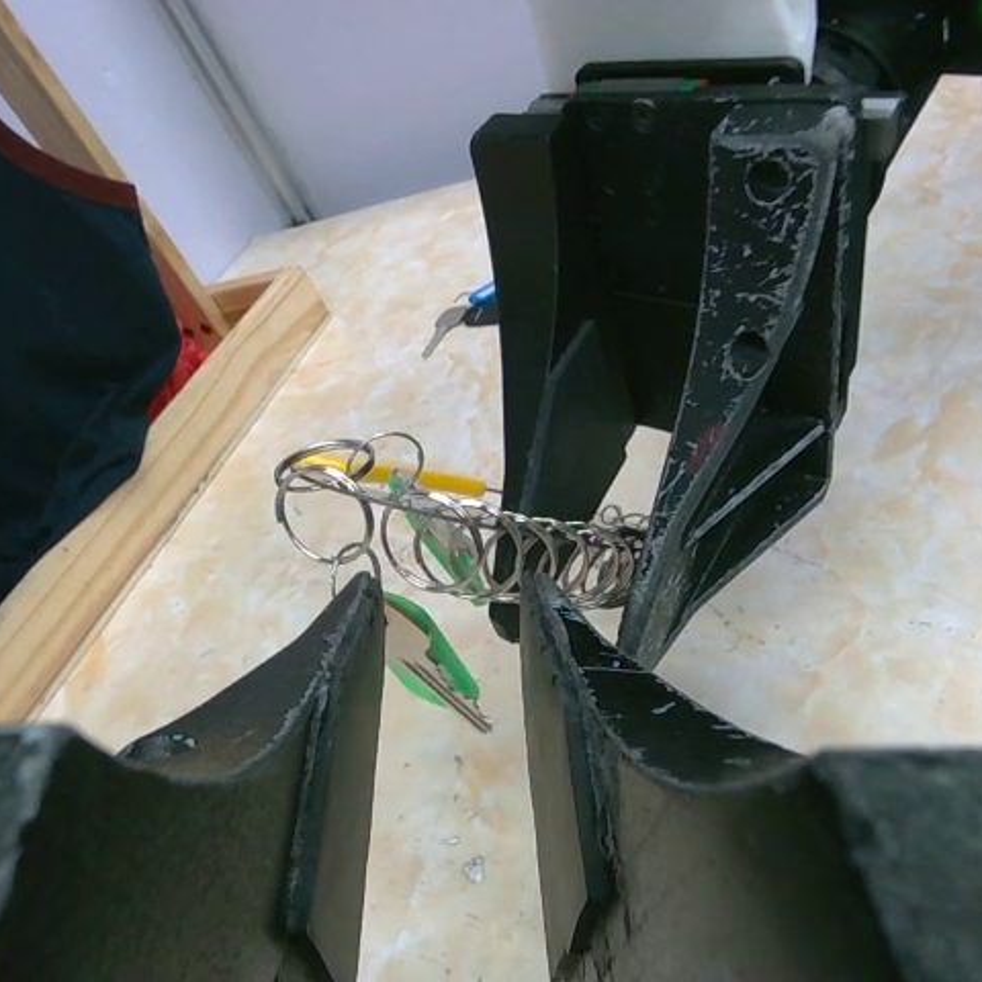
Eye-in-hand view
fingertip-to-silver key seen at (453, 316) distance: 44.7 centimetres
